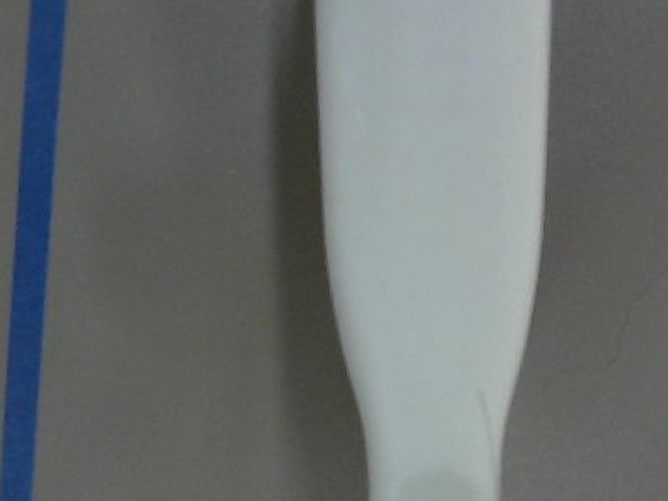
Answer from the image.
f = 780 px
lens-to-spot at pixel (658, 303) distance (cm) = 22.4
the spot at pixel (206, 290) distance to camera (cm) = 22.9
camera-to-spot at pixel (482, 355) distance (cm) = 14.3
depth reading for the spot at pixel (231, 463) (cm) = 23.4
lens-to-spot at pixel (140, 288) distance (cm) = 23.0
camera-to-spot at pixel (27, 436) distance (cm) = 23.6
the spot at pixel (116, 236) camera range (cm) = 22.8
